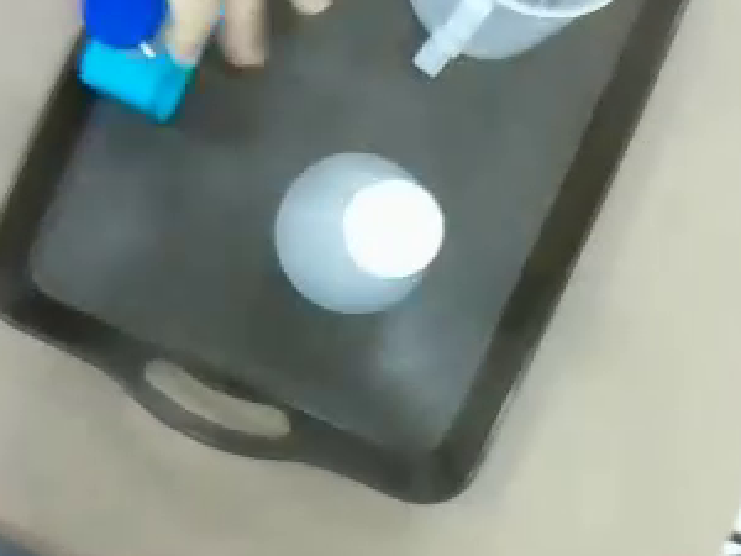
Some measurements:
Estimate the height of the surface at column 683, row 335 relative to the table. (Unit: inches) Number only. 0.0
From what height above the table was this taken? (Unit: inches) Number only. 19.1
